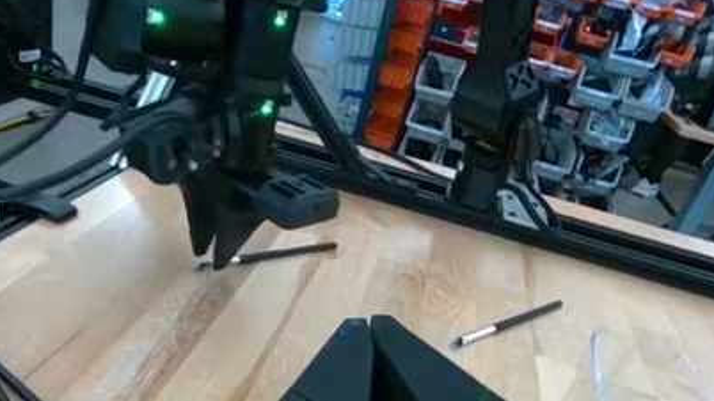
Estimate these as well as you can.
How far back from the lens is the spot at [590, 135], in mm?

About 2109 millimeters.

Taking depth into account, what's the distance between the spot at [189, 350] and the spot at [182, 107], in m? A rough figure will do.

About 0.16 meters.

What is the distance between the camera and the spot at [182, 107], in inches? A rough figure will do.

About 14 inches.

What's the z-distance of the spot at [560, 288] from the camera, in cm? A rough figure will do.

About 57 centimeters.

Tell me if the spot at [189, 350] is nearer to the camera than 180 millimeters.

Nope.

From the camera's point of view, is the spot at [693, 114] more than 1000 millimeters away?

Yep.

